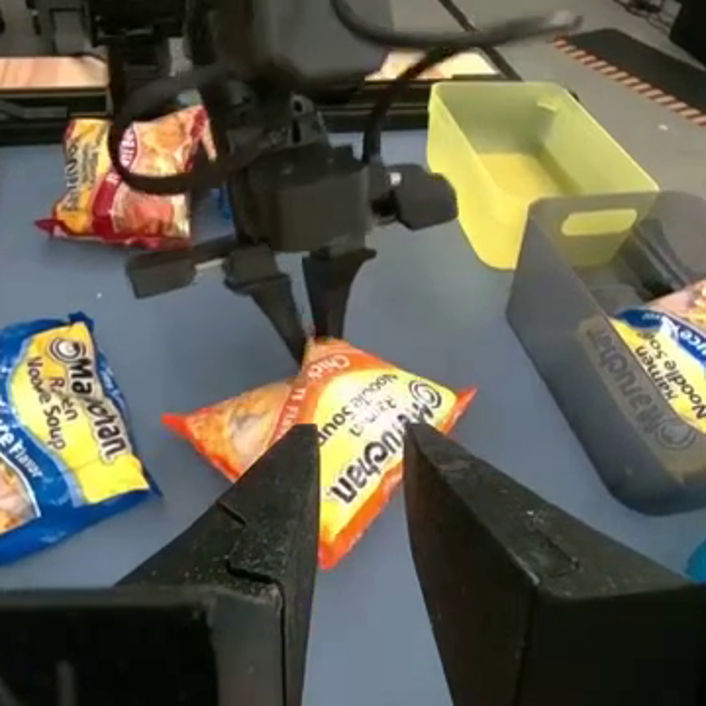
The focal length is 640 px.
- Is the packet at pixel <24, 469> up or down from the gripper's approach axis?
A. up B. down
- B.
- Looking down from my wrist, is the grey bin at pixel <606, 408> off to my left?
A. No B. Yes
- A.
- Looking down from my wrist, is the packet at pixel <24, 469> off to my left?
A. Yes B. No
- A.
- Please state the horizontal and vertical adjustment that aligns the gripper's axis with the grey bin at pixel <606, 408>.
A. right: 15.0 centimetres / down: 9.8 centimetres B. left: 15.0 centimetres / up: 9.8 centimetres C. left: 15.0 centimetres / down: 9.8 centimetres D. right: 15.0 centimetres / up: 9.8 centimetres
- A.
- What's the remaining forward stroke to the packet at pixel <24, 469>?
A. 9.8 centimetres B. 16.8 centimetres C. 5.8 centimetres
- B.
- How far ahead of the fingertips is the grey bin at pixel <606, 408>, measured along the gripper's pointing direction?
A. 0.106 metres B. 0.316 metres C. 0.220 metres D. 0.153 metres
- C.
